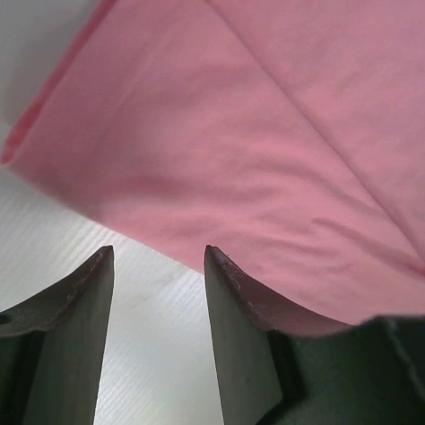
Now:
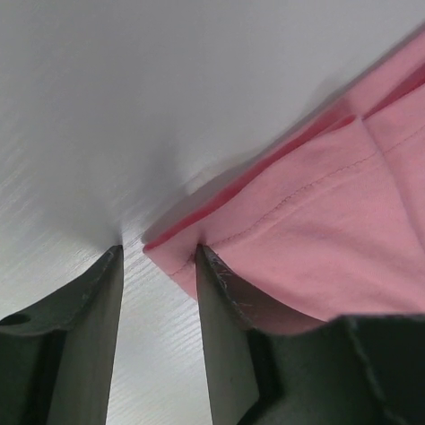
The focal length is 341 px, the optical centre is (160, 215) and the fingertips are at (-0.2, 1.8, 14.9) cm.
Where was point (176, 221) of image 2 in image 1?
[13, 123]
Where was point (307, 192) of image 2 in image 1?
[141, 58]
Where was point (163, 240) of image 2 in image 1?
[13, 148]
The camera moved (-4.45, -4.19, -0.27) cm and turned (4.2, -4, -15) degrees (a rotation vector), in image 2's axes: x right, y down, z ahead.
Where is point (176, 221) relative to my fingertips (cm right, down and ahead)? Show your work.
Same point in image 1: (13, 123)
Lens distortion: small
Without the rotation = (13, 123) rotated by (-4.2, 4, 15) degrees = (67, 121)
Parallax in x = 67 - 176 = -109 px
Pixels from centre = 67 - 160 = -93 px
Depth = (focal length · move right - pixels from centre · move ahead) / parallax = (341 · (-4.45) - (-93) · (-0.27)) / (-109) = (-1517.45 - 25.11) / (-109) = -1542.56 / (-109) = 14.2 cm
Right of the camera = (x - centre x) · depth / focal length = (176 - 160) · 14.2 / 341 = 0.7 cm
Down from the camera = (y - centre y) · depth / focal length = (221 - 215) · 14.2 / 341 = 0.2 cm
From the fingertips = (right, down, depth) - fingertips = (0.7, 0.2, 14.2) - (-0.2, 1.8, 14.9) = (0.9, -1.6, -0.7) cm
Would the fingertips close on that exact spot? maybe
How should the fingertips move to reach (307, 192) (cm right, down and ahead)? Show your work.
Same point in image 1: (141, 58)
Lens distortion: small
Without the rotation = (141, 58) rotated by (-4.2, 4, 15) degrees = (202, 90)
Parallax in x = 202 - 307 = -105 px
Pixels from centre = 202 - 160 = 42 px
Depth = (focal length · move right - pixels from centre · move ahead) / parallax = (341 · (-4.45) - 42 · (-0.27)) / (-105) = (-1517.45 - (-11.34)) / (-105) = -1506.11 / (-105) = 14.3 cm
Right of the camera = (x - centre x) · depth / focal length = (307 - 160) · 14.3 / 341 = 6.2 cm
Down from the camera = (y - centre y) · depth / focal length = (192 - 215) · 14.3 / 341 = -1.0 cm
From the fingertips = (right, down, depth) - fingertips = (6.2, -1.0, 14.3) - (-0.2, 1.8, 14.9) = (6.4, -2.8, -0.6) cm
Would the fingertips close on that exact spot? no
